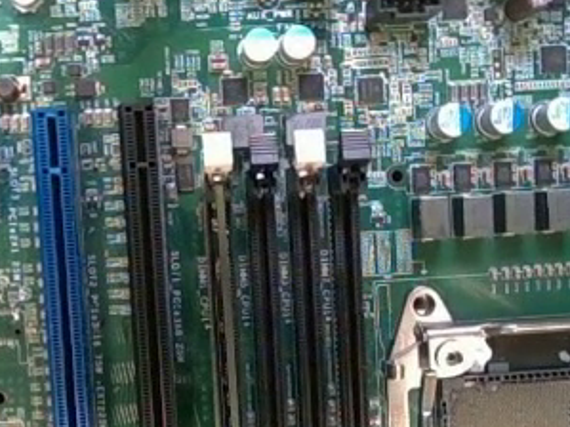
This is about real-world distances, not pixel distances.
1. How far is the point at x=412, y=81 away from the point at x=237, y=18?
4.7 centimeters
2. Say the depth of the point at x=208, y=84.
18.9 centimeters
3. how far is it the point at x=553, y=267 to the point at x=2, y=370
14.2 centimeters
